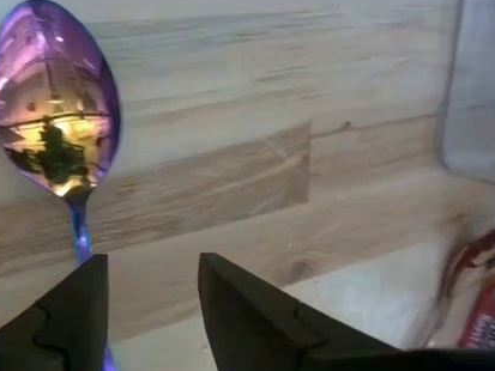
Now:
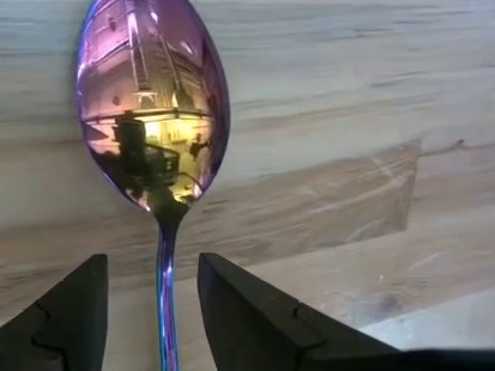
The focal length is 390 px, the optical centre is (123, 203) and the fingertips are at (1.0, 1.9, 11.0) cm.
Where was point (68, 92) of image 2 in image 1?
out of view
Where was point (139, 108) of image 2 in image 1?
[52, 113]
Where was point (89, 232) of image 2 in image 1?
[19, 215]
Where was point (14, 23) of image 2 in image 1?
out of view
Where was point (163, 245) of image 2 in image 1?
[75, 222]
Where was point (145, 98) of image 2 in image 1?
[56, 105]
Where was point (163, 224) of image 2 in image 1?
[72, 205]
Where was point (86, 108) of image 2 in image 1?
[5, 115]
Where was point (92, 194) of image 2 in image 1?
[16, 184]
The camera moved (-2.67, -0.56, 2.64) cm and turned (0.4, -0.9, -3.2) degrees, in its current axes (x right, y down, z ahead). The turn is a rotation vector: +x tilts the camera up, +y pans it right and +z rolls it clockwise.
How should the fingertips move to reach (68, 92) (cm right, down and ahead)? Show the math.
Match in image 1: out of view, so can't triangulate
Depth by eye ~ 10.6 cm
Right of the camera = (x - centre x) * depth / focal length = (68 - 123) * 10.6 / 390 = -1.5 cm
Down from the camera = (y - centre y) * depth / focal length = (92 - 203) * 10.6 / 390 = -3.0 cm
From the fingertips = (right, down, depth) - fingertips = (-1.5, -3.0, 10.6) - (1.0, 1.9, 11.0) = (-2.5, -4.9, -0.4) cm
Is that point where the fingertips would close? no
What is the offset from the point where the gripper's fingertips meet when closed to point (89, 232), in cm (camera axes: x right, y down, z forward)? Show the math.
Match in image 1: (19, 215)
Lens distortion: small
Corrected for the turn = (19, 215) rotated by (-0.4, 0.9, 3.2) degrees = (25, 212)
Shift in x = 25 - 89 = -64 px
Pixels from centre = 25 - 123 = -98 px
Depth = (focal length * move right - pixels from centre * move ahead) / shift = (390 * (-2.67) - (-98) * 2.64) / (-64) = (-1041.3 - (-258.72)) / (-64) = -782.58 / (-64) = 12.2 cm
Right of the camera = (x - centre x) * depth / focal length = (89 - 123) * 12.2 / 390 = -1.1 cm
Down from the camera = (y - centre y) * depth / focal length = (232 - 203) * 12.2 / 390 = 0.9 cm
From the fingertips = (right, down, depth) - fingertips = (-1.1, 0.9, 12.2) - (1.0, 1.9, 11.0) = (-2.1, -1.0, 1.2) cm
Is that point where the fingertips would close? no
